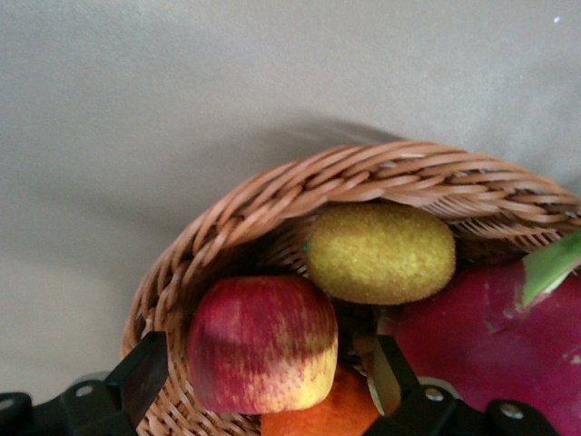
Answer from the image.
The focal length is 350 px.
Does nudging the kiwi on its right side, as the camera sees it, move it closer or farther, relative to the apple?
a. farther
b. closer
b. closer
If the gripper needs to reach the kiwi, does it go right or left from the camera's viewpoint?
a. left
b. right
b. right
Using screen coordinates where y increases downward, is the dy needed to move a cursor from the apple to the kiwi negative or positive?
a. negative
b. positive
a. negative
